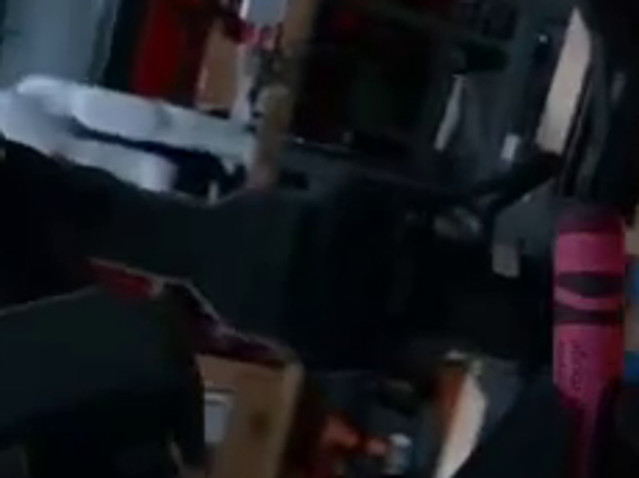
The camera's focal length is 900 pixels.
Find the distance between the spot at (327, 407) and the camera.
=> It's roughly 277 cm from the lens.
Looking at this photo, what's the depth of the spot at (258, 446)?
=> That's 264 cm.
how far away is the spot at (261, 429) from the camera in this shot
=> About 264 cm from the camera.
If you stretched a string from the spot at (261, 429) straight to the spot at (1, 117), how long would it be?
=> Close to 106 cm.
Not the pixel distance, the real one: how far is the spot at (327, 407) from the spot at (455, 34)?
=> 122 cm
